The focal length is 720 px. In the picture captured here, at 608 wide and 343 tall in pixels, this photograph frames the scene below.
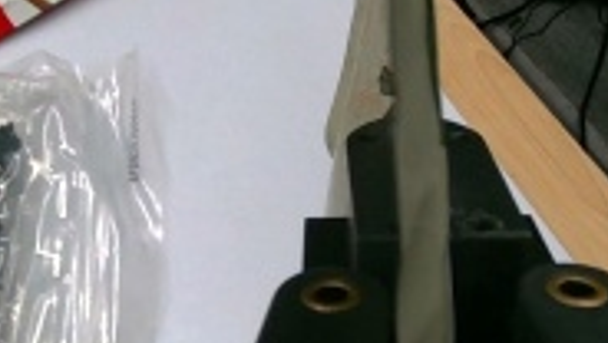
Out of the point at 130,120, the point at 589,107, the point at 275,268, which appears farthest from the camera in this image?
the point at 589,107

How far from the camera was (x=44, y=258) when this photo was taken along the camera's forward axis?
0.28 m

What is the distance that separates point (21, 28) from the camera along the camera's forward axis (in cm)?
37.7

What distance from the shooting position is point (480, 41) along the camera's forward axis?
0.46 m

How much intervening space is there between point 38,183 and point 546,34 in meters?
1.49

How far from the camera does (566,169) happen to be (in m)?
0.40

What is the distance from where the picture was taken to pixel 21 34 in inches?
14.71

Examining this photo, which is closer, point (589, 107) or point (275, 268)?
point (275, 268)

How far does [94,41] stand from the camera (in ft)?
1.24

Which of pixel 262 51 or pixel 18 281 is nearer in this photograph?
pixel 18 281

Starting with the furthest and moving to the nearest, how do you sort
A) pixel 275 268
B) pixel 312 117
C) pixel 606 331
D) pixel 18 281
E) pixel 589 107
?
pixel 589 107 → pixel 312 117 → pixel 275 268 → pixel 18 281 → pixel 606 331

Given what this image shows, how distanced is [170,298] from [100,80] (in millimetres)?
122

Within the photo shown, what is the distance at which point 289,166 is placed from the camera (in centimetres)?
34.8

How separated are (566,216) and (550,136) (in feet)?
0.20

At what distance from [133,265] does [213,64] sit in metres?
0.13

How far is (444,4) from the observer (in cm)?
47.8

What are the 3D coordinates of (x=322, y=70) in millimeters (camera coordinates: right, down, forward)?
(11, -56, 395)

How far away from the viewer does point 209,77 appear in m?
0.38

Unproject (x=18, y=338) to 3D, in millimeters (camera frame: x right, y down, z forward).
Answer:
(-101, 59, 266)

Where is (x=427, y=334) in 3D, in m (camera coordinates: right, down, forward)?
(0.013, 0.017, 0.077)

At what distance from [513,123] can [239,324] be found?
8.30 inches

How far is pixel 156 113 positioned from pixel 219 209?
0.06m

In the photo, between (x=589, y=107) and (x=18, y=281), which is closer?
(x=18, y=281)
